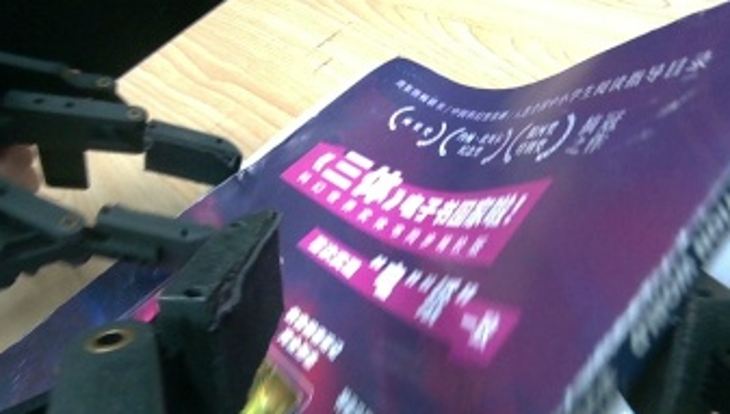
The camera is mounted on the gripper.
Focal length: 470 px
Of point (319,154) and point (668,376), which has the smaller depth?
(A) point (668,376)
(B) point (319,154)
A
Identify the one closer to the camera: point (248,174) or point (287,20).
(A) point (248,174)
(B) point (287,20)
A
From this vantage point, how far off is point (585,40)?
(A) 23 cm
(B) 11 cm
A
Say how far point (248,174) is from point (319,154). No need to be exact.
4 cm
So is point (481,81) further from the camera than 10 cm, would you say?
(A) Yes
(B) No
A
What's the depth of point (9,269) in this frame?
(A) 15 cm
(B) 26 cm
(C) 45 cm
A
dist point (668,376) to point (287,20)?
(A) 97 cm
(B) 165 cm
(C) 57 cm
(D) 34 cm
D
